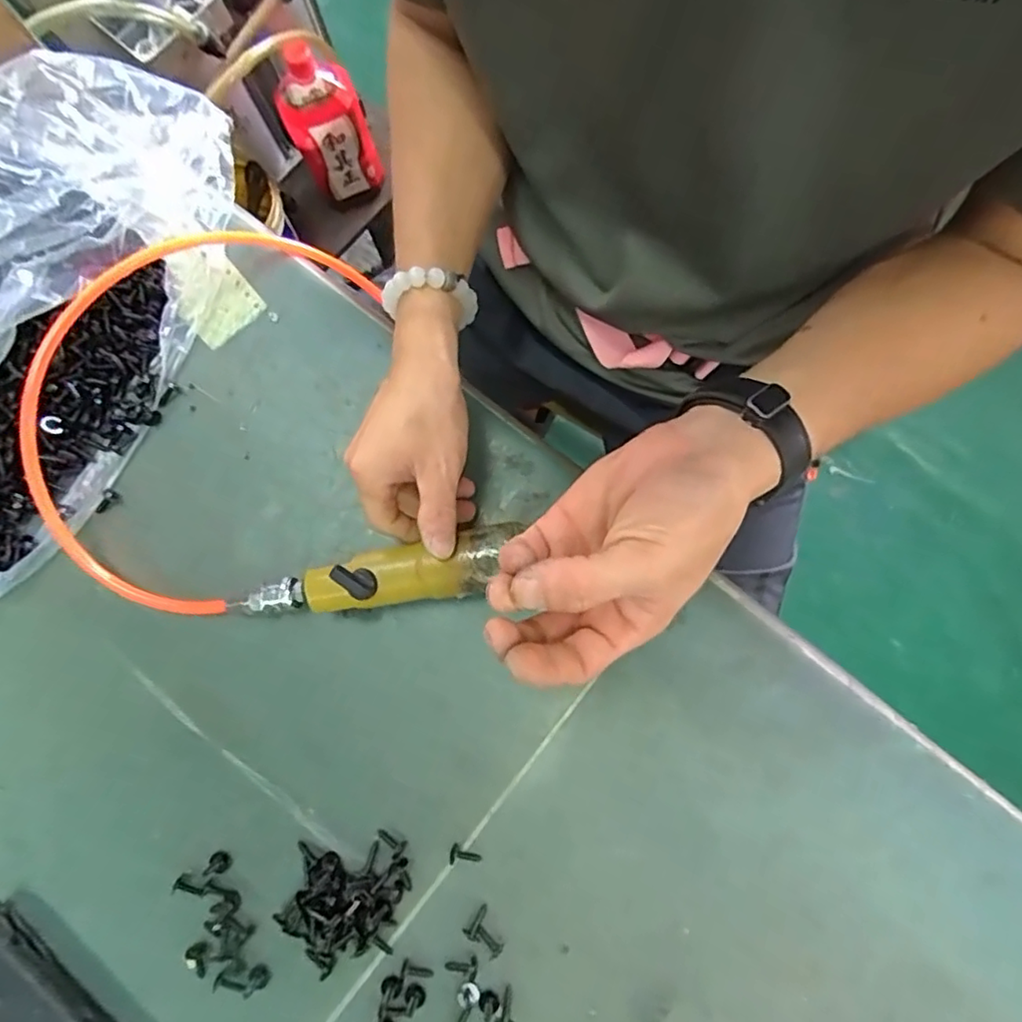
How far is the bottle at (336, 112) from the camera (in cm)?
77.3
